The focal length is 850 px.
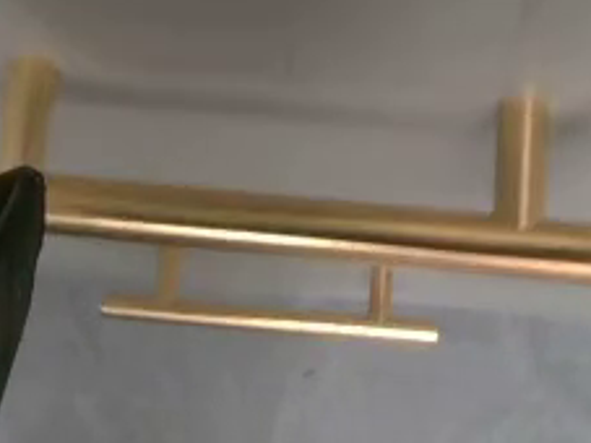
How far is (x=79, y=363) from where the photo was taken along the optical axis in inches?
20.88

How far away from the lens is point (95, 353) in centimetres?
53.1

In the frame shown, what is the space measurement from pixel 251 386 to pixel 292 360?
30mm

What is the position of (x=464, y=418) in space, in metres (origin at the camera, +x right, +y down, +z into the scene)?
(0.103, 0.120, 0.522)

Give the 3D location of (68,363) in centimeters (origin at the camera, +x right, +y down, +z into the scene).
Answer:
(-14.0, 8.8, 53.0)

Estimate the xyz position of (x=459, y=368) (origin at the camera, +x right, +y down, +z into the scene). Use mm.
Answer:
(101, 91, 525)

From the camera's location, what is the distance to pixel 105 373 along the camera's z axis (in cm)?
52.9

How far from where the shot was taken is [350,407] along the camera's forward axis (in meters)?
0.524

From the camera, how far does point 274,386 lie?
0.526 m

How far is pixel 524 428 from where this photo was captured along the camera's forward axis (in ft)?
1.709

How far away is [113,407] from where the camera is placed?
52.7 cm

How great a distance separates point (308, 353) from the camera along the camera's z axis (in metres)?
0.530

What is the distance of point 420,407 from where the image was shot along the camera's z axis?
0.524 m
